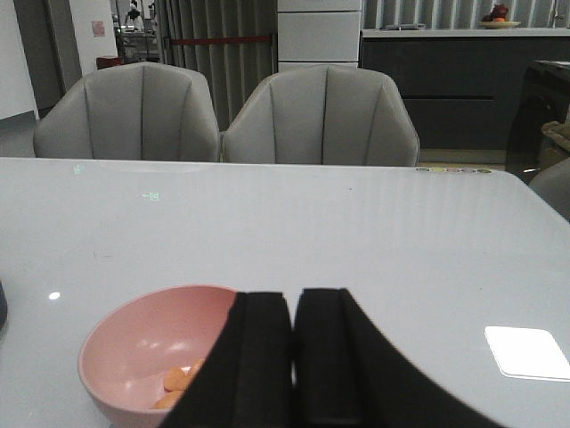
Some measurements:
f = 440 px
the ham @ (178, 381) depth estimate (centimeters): 34
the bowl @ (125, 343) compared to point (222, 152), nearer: bowl @ (125, 343)
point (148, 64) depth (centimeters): 123
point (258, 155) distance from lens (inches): 44
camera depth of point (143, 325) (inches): 14
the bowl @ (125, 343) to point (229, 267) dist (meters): 0.19
